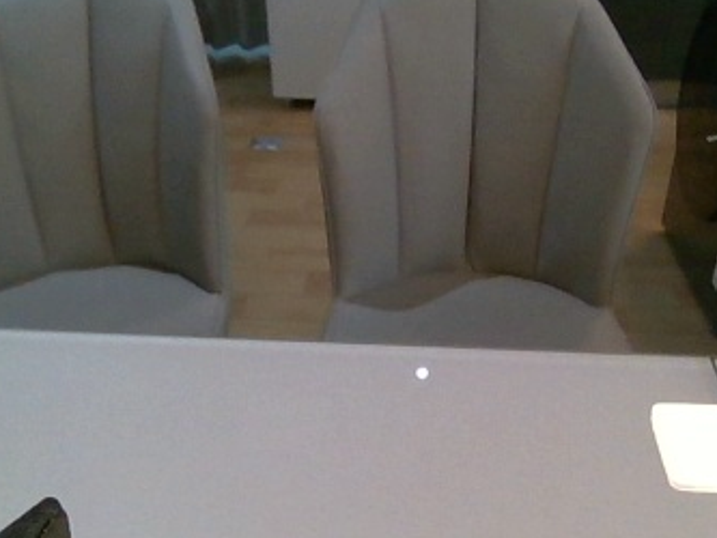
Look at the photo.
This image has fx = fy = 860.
Please report the distance between the lens and the surface at (575, 52). Measure in cm. Round it. Spell it out.
Answer: one hundred thirteen centimetres
i need the depth for the surface at (336, 207)
Measure in cm. Round it. Spell it out.
Answer: one hundred nineteen centimetres
Camera distance of the surface at (599, 285) in cm? Round it. Spell it out.
Answer: one hundred twenty centimetres
camera to the surface at (388, 222) distance pls
Measure in cm. Round it. Spell it out.
Answer: one hundred twenty-two centimetres
